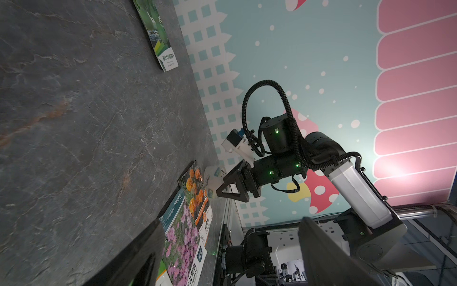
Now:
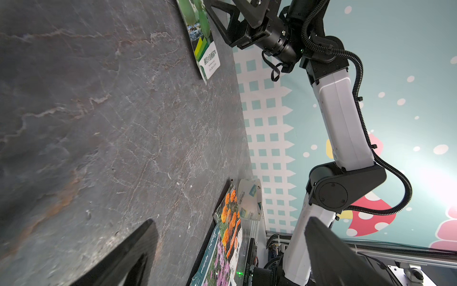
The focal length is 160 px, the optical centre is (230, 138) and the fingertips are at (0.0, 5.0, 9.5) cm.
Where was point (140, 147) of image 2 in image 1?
[109, 101]
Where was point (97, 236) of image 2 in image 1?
[79, 145]
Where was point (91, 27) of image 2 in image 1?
[73, 17]
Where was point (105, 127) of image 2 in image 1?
[83, 79]
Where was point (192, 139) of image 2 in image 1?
[153, 113]
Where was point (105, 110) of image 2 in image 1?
[84, 68]
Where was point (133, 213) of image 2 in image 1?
[105, 143]
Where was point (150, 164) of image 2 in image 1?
[117, 116]
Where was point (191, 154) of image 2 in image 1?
[153, 124]
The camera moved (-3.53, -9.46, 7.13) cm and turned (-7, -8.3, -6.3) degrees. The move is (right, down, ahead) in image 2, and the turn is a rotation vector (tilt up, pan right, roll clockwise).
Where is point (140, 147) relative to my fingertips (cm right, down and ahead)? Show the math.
Match in image 1: (109, 101)
Lens distortion: small
Without the rotation = (109, 101) rotated by (7, 8.3, 6.3) degrees = (144, 73)
Shift in y = 73 - 147 = -74 px
Pixels from centre = 73 - 138 = -65 px
Depth = (focal length * move down - pixels from centre * move ahead) / shift = (160 * (-9.46) - (-65) * 7.13) / (-74) = (-1513.6 - (-463.45)) / (-74) = -1050.15 / (-74) = 14.2 cm
Right of the camera = (x - centre x) * depth / focal length = (140 - 230) * 14.2 / 160 = -8.0 cm
Down from the camera = (y - centre y) * depth / focal length = (147 - 138) * 14.2 / 160 = 0.8 cm
Offset = (right, down, depth) - fingertips = (-8.0, 0.8, 14.2) - (0.0, 5.0, 9.5) = (-8.0, -4.2, 4.7) cm
Between the fingers? no
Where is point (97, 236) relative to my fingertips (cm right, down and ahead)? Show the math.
Match in image 1: (79, 145)
Lens distortion: small
Without the rotation = (79, 145) rotated by (7, 8.3, 6.3) degrees = (118, 112)
Shift in y = 112 - 236 = -124 px
Pixels from centre = 112 - 138 = -26 px
Depth = (focal length * move down - pixels from centre * move ahead) / shift = (160 * (-9.46) - (-26) * 7.13) / (-124) = (-1513.6 - (-185.38)) / (-124) = -1328.22 / (-124) = 10.7 cm
Right of the camera: about -8.9 cm
Down from the camera: about 6.2 cm
Offset = (right, down, depth) - fingertips = (-8.9, 6.2, 10.7) - (0.0, 5.0, 9.5) = (-8.9, 1.2, 1.2) cm
Between the fingers? no
